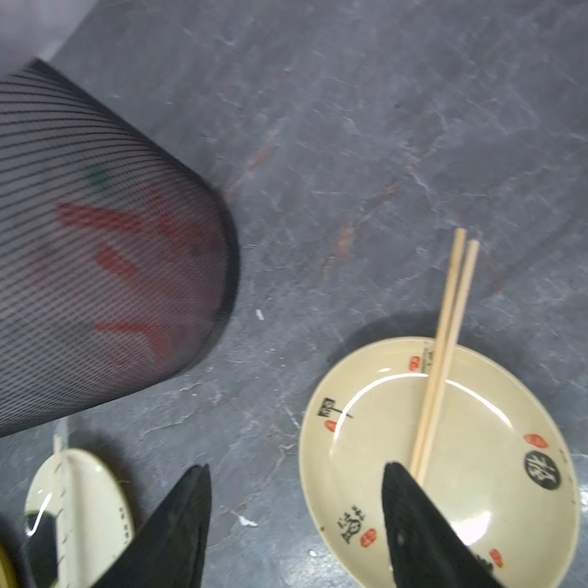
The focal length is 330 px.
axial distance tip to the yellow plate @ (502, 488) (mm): 59
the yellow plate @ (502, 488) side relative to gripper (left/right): right
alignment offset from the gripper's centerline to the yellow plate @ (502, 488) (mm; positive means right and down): 117, 89
